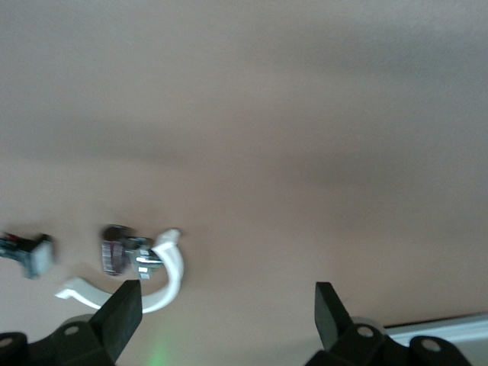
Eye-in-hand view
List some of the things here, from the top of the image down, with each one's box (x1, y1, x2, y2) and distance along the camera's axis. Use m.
- white curved plastic hook: [55, 229, 184, 313]; 0.350 m
- shiny metal part: [126, 237, 164, 279]; 0.370 m

